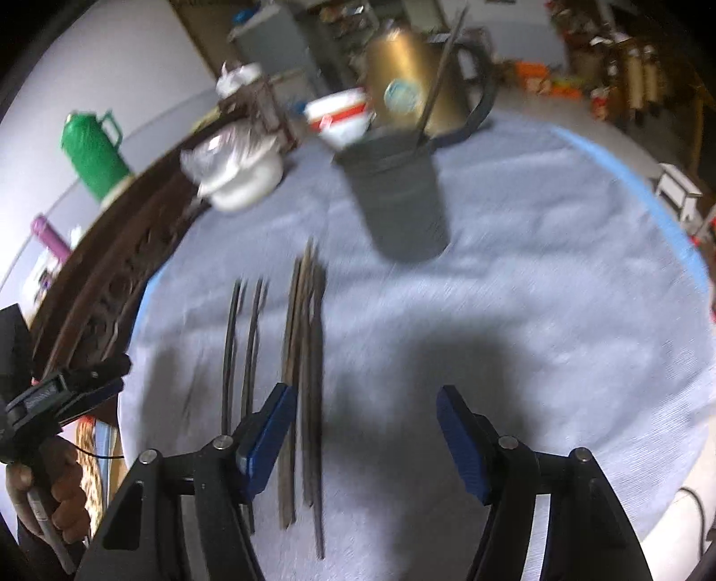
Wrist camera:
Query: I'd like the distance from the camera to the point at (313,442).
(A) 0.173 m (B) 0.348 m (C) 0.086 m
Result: (A)
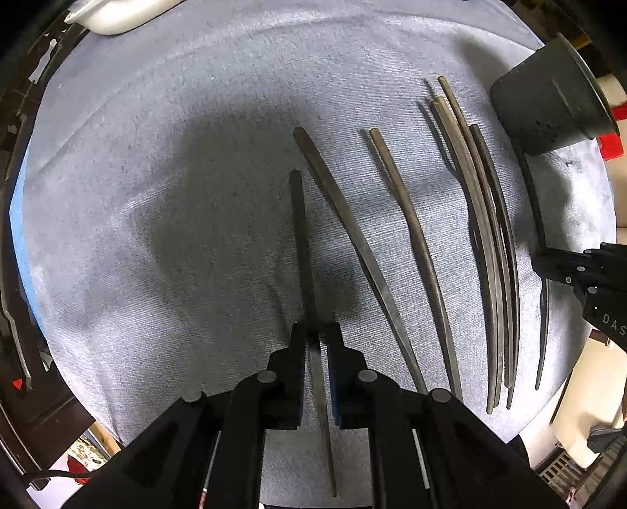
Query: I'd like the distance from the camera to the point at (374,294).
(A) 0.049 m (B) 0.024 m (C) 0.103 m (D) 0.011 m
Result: (C)
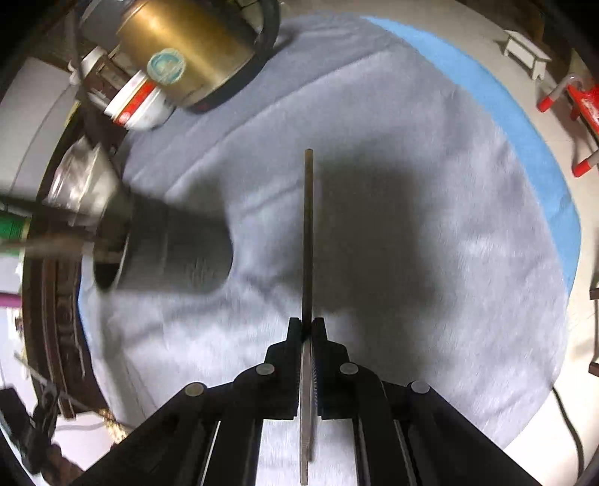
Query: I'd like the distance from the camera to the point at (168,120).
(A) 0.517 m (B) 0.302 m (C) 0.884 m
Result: (B)
